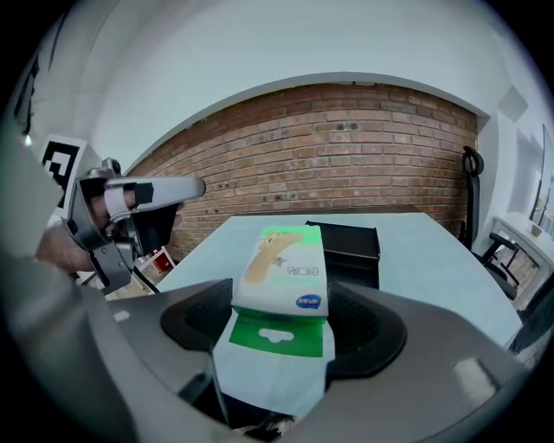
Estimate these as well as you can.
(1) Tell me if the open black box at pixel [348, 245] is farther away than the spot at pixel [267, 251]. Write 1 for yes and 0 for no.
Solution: 1
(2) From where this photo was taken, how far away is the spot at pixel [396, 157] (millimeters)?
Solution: 522 mm
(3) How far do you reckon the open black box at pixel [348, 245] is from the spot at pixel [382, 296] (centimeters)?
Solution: 32.7 cm
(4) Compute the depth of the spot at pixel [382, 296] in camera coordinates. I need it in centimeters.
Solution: 4.7 cm
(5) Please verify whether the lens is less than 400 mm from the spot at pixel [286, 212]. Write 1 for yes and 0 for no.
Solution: 0
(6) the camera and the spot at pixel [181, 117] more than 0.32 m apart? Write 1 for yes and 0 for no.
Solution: 1
